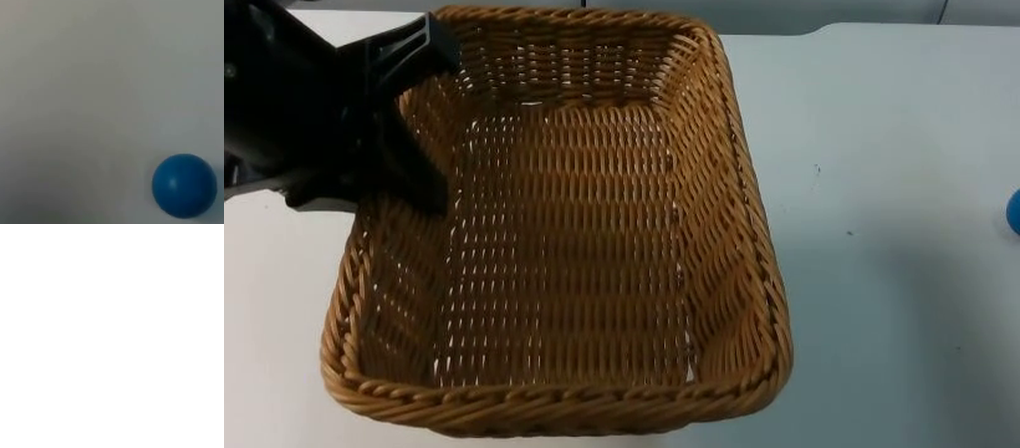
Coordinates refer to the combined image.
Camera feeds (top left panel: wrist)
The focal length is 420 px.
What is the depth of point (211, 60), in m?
0.32
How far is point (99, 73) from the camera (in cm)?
31.3
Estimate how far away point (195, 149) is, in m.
0.31
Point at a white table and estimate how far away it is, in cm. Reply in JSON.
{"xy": [57, 82], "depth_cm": 31.2}
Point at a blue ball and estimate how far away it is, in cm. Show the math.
Pixel: (185, 184)
Edges: (152, 189), (216, 182)
Size in the image = sqrt((216 - 152)**2 + (189 - 182)**2) = 64 px
Real size ~ 4.0 cm
Distance = focal length * real size / size in the image = 420 * 4.0 / 64 = 26.2 cm
